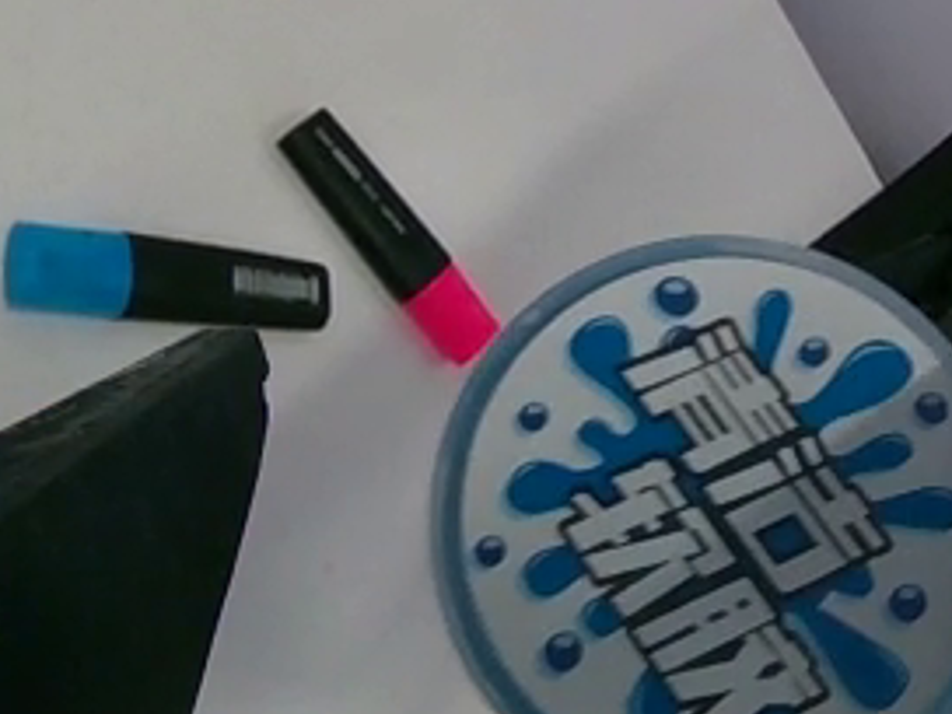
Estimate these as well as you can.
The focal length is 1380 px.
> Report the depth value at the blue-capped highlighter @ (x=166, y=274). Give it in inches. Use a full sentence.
The photo places the blue-capped highlighter @ (x=166, y=274) at a depth of 16.6 inches.
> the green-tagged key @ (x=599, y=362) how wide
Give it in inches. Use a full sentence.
This image doesn't seem to have a green-tagged key in it.
